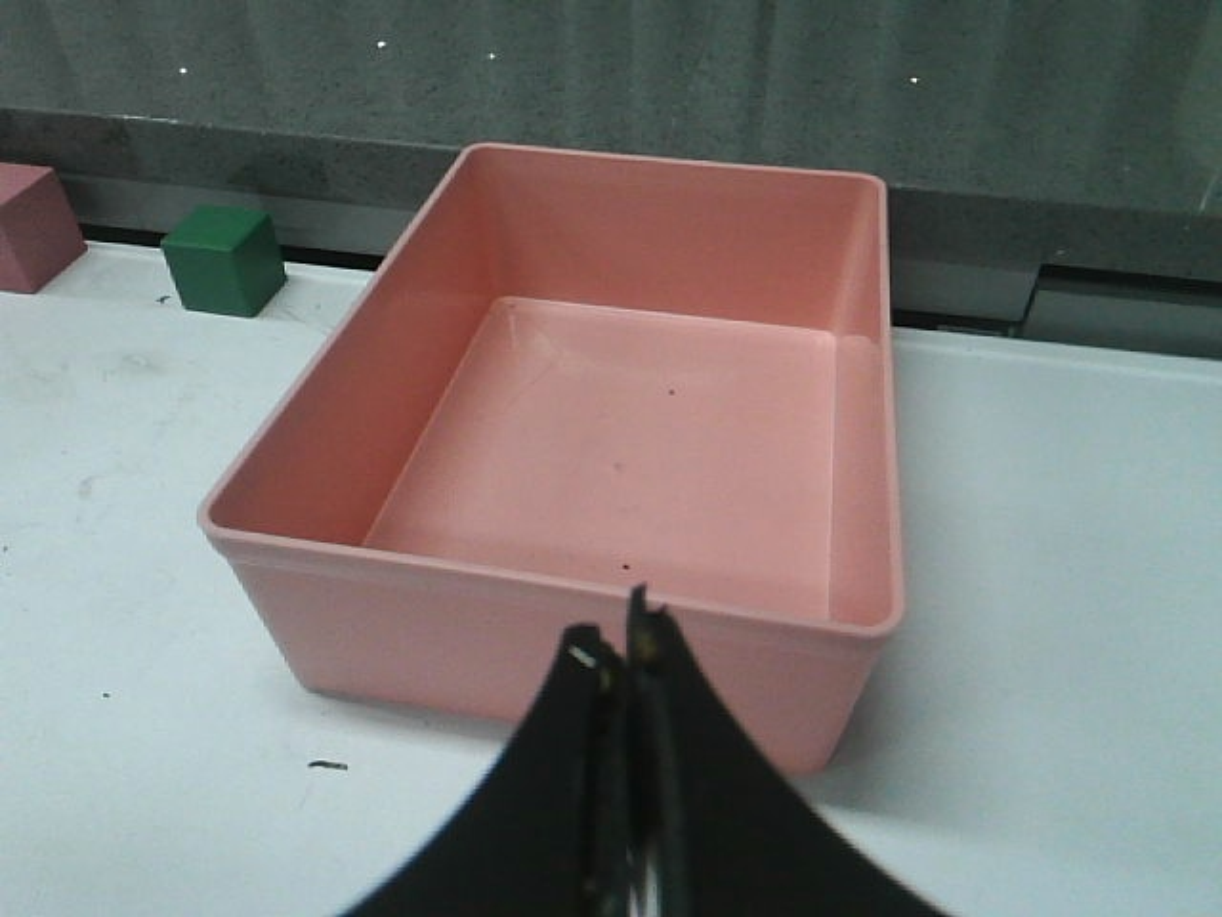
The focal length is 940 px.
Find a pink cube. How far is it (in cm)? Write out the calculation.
Pixel: (41, 234)
Endpoints: (42, 167), (42, 285)
Apparent size = 285 − 167 = 118 px
Real size ≈ 7.6 cm
Depth = focal length × real size / apparent size = 940 × 7.6 / 118 = 60.5 cm
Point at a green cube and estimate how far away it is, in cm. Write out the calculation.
Pixel: (222, 253)
Endpoints: (207, 206), (241, 316)
Apparent size = √((241 − 207)² + (316 − 206)²) = 115 px
Real size ≈ 7.2 cm
Depth = focal length × real size / apparent size = 940 × 7.2 / 115 = 58.9 cm
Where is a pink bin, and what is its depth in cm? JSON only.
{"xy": [608, 373], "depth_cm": 54.3}
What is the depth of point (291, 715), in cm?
38.4
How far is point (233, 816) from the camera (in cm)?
35.3
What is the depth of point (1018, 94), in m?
0.616
